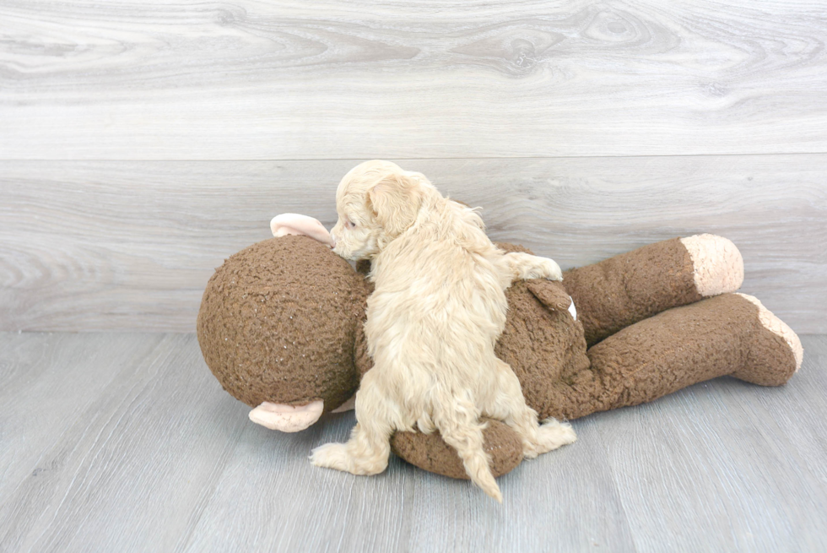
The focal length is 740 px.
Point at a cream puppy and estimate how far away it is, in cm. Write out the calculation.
Pixel: (432, 323)
Edges: (394, 164), (495, 498)
Apparent size = √((495 - 394)² + (498 - 164)²) = 349 px
Physical size ≈ 28.4 cm
Depth = focal length · physical size / apparent size = 740 · 28.4 / 349 = 60.2 cm
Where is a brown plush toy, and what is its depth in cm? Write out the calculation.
Pixel: (543, 337)
Edges: (202, 337), (792, 333)
Apparent size = √((792 - 202)² + (337 - 333)²) = 590 px
Physical size ≈ 53.2 cm
Depth = focal length · physical size / apparent size = 740 · 53.2 / 590 = 66.7 cm
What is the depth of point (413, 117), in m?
0.743
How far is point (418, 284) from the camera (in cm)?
59.1
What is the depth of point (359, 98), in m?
0.740
